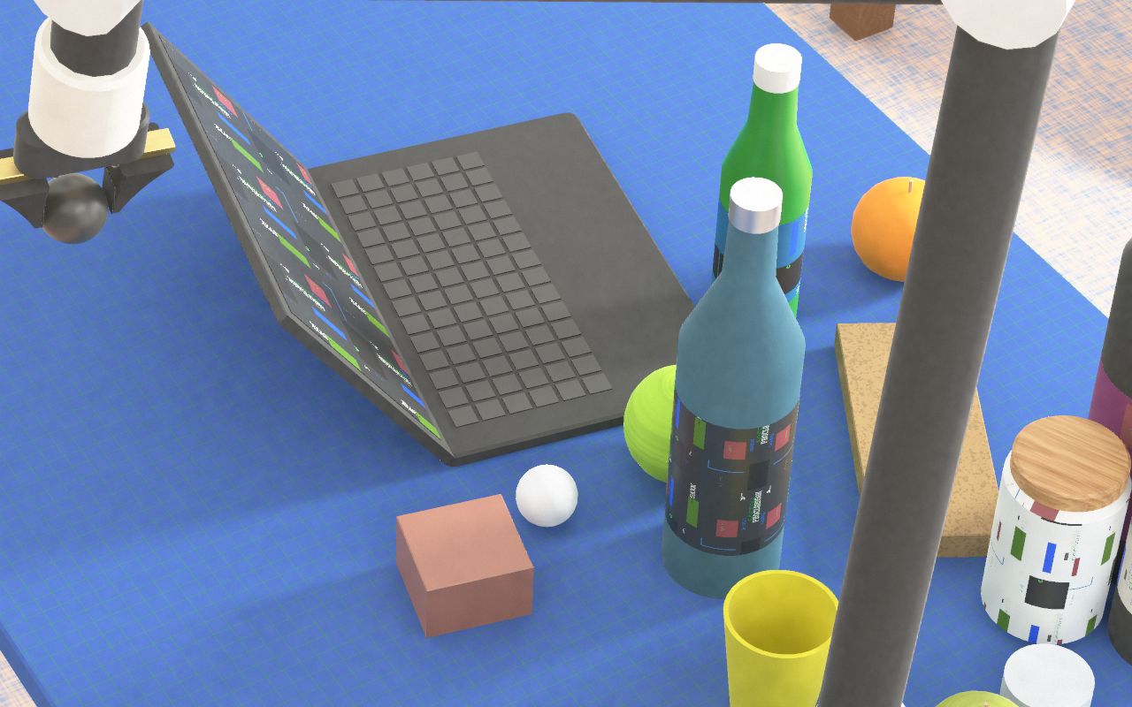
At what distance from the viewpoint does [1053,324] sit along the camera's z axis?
7.040ft

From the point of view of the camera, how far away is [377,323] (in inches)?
81.82

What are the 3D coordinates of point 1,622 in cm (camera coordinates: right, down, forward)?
(-34.9, 16.6, 191.3)

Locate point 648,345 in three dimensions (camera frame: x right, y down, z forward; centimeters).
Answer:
(5.6, -0.5, 209.8)

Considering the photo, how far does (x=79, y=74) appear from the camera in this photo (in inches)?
62.93

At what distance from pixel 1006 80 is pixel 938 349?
0.546ft

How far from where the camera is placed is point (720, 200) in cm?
205.3

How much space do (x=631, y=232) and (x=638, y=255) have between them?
0.03m

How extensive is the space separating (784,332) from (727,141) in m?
0.48

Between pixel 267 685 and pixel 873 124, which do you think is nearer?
pixel 267 685

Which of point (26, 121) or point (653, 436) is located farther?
point (653, 436)

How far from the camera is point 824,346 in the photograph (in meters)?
2.12

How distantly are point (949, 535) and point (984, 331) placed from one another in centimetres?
49.8

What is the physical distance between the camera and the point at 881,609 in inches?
63.59

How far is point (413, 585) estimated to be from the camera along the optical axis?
192.0 cm

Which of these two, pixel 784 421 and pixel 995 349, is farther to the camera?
pixel 995 349

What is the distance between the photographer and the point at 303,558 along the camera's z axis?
196.1 cm
